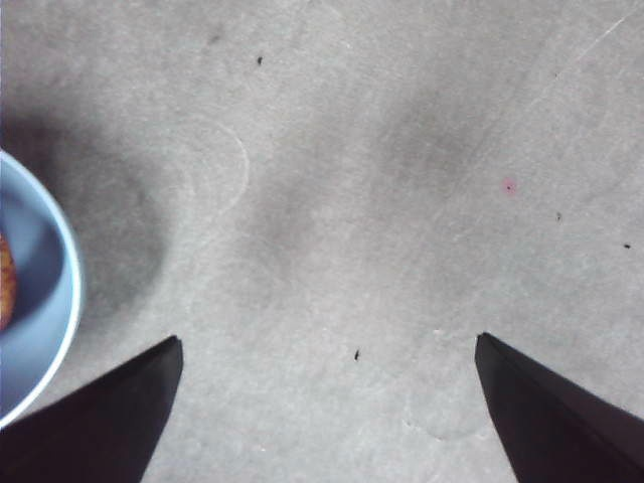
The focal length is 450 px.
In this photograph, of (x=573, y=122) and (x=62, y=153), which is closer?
(x=62, y=153)

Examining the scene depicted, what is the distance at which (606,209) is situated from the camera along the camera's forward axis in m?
0.284

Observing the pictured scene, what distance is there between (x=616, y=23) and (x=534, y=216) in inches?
5.45

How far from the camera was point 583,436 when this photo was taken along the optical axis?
7.8 centimetres

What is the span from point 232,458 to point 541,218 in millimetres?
219

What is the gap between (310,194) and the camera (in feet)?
0.796

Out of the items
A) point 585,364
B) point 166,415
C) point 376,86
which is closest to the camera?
point 166,415

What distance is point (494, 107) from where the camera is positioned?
268 millimetres

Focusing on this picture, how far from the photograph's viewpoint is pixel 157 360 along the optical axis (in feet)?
0.349

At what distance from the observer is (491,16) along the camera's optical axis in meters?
0.268

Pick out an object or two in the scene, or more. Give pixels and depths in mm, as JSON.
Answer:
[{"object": "bowl", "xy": [44, 301], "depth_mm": 207}]

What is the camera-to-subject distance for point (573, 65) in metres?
0.280

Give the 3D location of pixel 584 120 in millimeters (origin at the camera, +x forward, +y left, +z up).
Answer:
(281, -157, 74)

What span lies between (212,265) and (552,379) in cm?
17.3

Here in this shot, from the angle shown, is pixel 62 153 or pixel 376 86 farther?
pixel 376 86

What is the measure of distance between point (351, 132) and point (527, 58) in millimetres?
120

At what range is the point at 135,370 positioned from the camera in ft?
0.330

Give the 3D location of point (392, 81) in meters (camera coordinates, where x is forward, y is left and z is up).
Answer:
(0.254, -0.035, 0.089)
